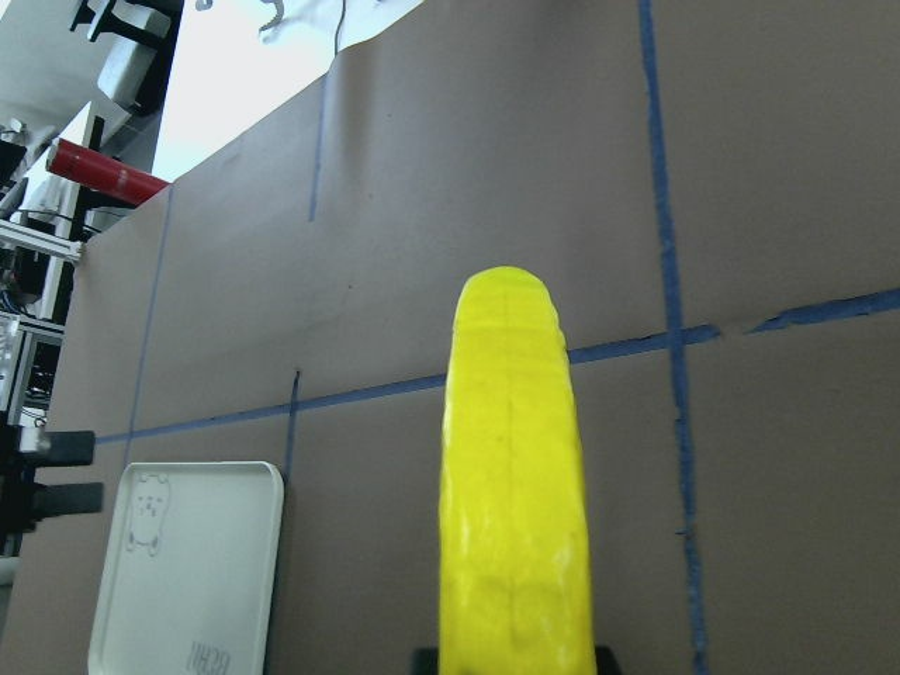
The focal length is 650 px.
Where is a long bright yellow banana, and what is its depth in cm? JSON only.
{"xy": [509, 477], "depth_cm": 12.0}
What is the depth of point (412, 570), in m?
0.49
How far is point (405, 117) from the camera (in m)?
0.64
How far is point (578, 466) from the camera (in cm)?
12.3
